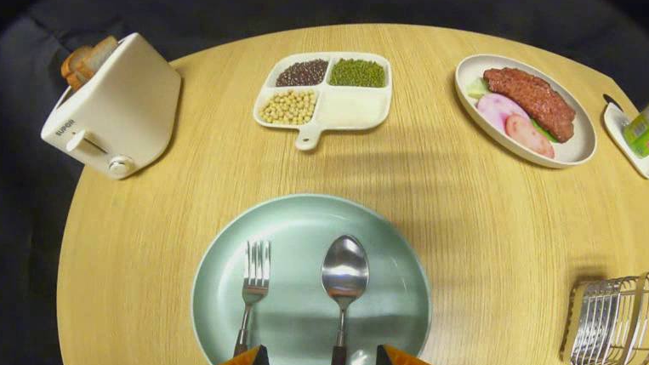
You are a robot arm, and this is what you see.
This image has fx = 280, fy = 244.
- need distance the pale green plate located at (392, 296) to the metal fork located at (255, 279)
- ~12.7 cm
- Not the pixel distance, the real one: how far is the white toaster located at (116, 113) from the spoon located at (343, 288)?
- ~32.1 cm
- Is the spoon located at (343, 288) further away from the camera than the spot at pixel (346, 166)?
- No
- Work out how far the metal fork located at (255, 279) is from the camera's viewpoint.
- ~23.8 cm
